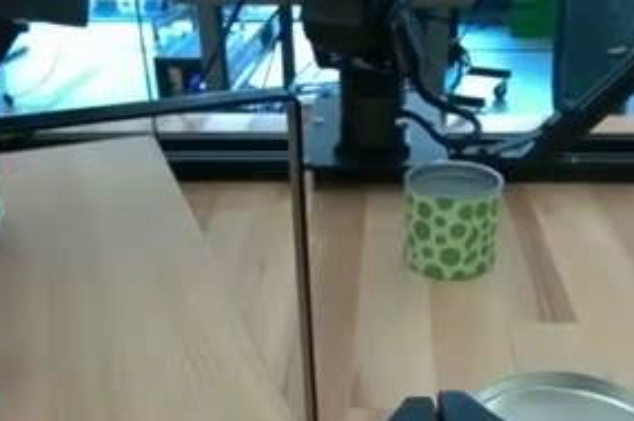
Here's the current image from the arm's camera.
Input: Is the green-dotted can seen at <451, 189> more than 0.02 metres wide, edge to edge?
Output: Yes.
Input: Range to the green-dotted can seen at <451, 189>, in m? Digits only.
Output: 0.464
